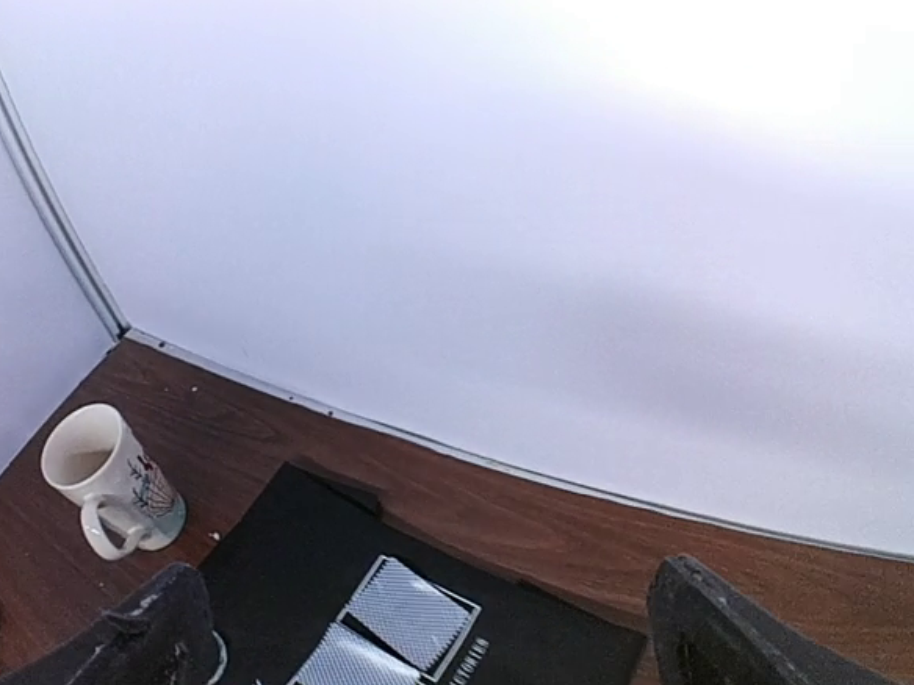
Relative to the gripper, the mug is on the left.
